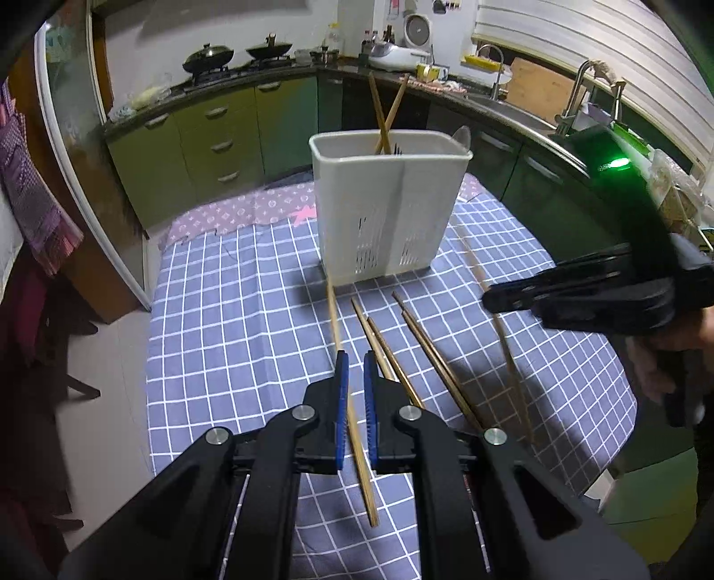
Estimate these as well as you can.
Checking the point at (137, 327) against the point at (399, 468), the one with less depth is the point at (399, 468).
The direct distance between the point at (370, 105) and the point at (399, 468) works out to 1395 mm.
The distance between the lens and the point at (355, 279) is 315 mm.
The distance from the camera to the point at (370, 105) minus the distance to the point at (521, 356) comes out to 824 mm.
Measured in 3D, the distance from the point at (380, 242) to the point at (137, 327) is 1337 mm.
Straight-line distance, the point at (355, 279) to the point at (521, 356): 216 mm.
Seen from the camera, the point at (380, 242) lies at a depth of 276 mm.
